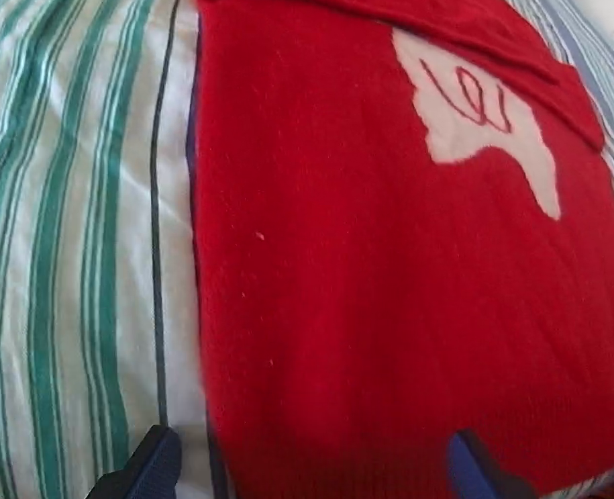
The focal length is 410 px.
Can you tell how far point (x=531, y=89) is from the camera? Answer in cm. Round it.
27
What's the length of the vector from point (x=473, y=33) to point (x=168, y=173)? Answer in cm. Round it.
25
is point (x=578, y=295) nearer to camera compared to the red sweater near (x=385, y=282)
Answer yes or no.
No.
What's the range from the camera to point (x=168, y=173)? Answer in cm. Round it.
13
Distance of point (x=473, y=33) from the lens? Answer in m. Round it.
0.26
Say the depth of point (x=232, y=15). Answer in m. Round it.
0.18
